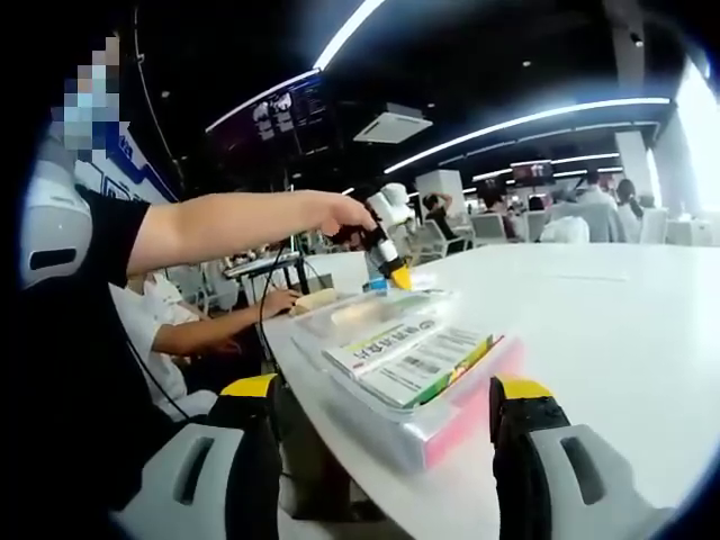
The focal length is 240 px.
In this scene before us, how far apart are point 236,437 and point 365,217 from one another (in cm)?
38.7

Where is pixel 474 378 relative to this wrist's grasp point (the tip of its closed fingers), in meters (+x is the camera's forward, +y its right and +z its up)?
(0.030, 0.056, -0.023)

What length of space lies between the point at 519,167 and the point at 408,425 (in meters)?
4.313

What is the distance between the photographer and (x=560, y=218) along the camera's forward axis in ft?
3.444

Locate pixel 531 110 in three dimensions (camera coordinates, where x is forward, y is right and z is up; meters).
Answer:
(2.586, 2.344, 2.601)

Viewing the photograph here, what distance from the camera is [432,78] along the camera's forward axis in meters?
2.143

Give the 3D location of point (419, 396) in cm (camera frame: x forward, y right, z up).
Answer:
(14.2, 2.3, -8.1)

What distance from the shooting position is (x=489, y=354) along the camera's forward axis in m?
0.180

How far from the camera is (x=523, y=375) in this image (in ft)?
0.638

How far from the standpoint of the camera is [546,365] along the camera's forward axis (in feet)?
0.643

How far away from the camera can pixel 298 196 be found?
1.188 ft

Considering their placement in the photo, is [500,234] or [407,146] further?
[407,146]

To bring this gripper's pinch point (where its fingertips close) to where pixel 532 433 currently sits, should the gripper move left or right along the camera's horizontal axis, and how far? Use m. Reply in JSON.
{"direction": "right", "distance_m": 0.038}

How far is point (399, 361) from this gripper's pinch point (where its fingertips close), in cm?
6.0

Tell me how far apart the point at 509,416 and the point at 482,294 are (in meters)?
0.429

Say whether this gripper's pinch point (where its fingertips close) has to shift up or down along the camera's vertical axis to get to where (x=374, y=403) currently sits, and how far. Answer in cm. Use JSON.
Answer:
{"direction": "down", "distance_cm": 3.4}

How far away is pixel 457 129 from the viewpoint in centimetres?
353.9

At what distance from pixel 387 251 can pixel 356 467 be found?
1.094ft

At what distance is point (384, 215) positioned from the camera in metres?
0.429

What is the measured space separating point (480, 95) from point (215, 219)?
363.0cm

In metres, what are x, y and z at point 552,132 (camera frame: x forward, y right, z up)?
(3.106, 3.232, 2.722)

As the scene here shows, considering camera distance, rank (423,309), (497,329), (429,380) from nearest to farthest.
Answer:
(429,380) < (497,329) < (423,309)

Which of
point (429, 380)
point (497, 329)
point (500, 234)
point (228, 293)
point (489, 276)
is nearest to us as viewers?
point (429, 380)

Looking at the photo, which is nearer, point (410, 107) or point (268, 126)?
point (268, 126)

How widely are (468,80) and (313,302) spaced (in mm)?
3230

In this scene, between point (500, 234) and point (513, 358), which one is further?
point (500, 234)

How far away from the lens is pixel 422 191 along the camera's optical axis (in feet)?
15.576
